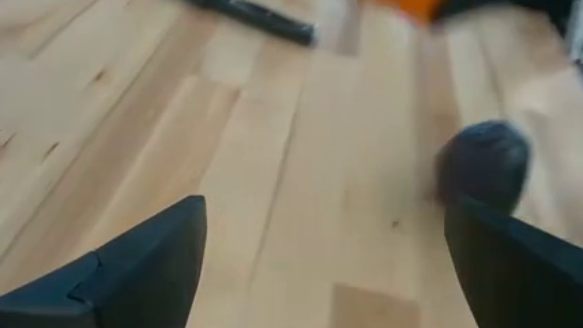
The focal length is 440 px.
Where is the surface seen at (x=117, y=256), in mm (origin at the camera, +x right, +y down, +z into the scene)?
(-28, 15, 72)

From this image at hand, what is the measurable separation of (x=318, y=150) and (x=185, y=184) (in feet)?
0.305

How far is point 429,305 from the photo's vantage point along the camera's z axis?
0.239 meters

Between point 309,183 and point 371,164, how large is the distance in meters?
0.050

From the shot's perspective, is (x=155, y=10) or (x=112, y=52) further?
(x=155, y=10)

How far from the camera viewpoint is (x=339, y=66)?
15.13 inches

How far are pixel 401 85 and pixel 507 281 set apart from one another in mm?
315

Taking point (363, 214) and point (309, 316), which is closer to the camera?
point (309, 316)

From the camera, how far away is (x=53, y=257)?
0.223 metres

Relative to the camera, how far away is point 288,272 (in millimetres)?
239

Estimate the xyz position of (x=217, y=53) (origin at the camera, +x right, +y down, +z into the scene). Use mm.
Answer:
(-62, -93, 366)

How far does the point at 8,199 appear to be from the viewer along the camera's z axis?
241 mm

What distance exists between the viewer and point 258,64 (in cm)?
36.6

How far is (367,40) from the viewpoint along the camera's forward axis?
1.389 feet

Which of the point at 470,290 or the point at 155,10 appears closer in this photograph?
the point at 470,290

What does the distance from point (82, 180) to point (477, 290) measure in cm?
23.0

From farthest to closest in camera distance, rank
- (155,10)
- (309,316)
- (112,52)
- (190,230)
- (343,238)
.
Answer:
(155,10), (112,52), (343,238), (309,316), (190,230)

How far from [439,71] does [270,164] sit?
0.207 m

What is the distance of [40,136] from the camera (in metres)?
0.274

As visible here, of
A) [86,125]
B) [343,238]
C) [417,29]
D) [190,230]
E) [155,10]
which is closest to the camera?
[190,230]

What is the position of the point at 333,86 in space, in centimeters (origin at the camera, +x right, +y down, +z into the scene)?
(3.4, -6.4, 36.2)

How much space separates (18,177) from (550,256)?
26.7cm

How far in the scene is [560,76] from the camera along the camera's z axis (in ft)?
1.430
